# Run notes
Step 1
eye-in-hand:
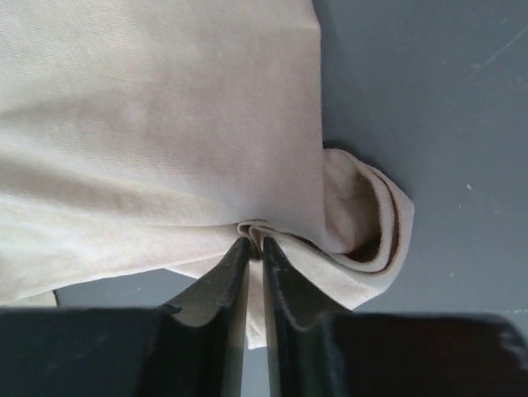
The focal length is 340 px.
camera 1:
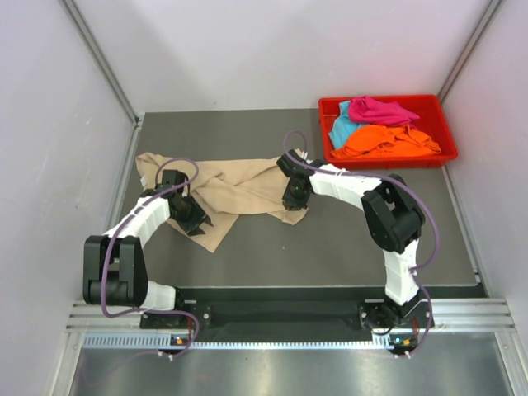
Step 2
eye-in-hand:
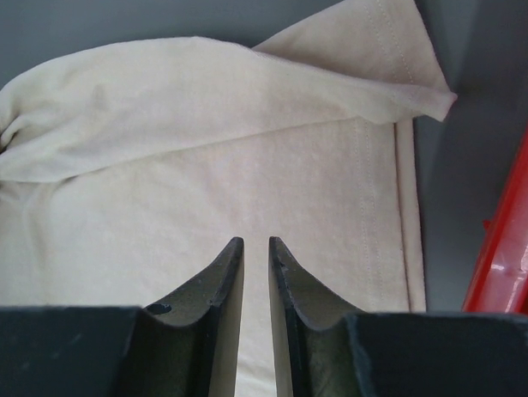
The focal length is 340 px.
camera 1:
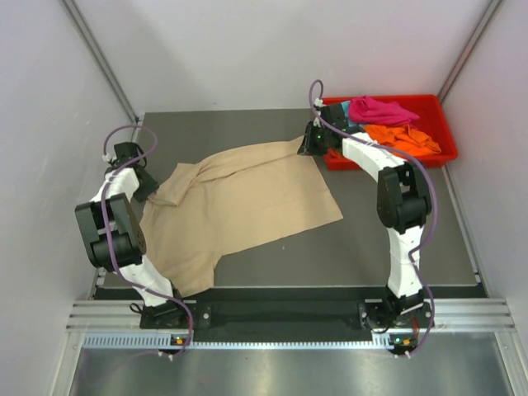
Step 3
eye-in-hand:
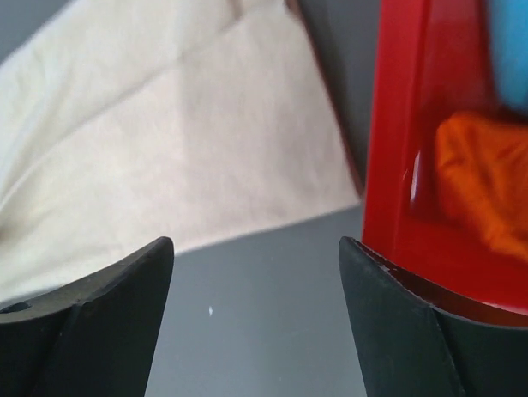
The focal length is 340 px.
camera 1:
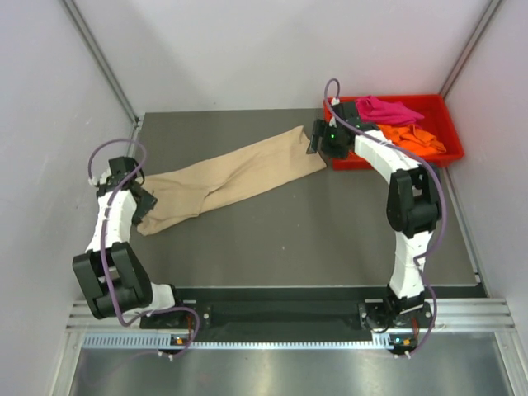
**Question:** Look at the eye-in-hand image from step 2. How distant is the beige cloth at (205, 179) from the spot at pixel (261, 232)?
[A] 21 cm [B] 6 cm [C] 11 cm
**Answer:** B

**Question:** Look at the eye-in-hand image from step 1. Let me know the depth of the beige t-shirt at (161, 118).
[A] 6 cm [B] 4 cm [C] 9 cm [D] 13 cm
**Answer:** D

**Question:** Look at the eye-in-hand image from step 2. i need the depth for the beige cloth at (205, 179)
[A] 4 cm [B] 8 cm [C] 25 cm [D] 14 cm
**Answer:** C

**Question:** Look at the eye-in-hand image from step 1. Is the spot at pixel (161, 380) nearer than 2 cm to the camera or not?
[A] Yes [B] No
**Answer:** B

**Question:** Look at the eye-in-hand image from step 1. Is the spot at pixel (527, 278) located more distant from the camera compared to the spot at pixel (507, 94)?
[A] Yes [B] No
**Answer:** A

